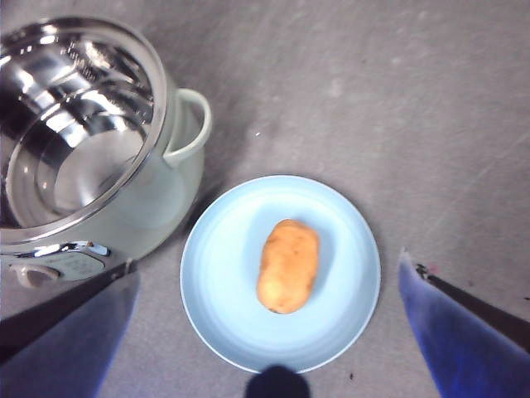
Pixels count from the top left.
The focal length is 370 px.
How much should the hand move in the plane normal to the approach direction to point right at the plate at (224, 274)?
5.0 cm left, 14.6 cm down
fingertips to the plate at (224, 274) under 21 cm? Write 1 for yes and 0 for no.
0
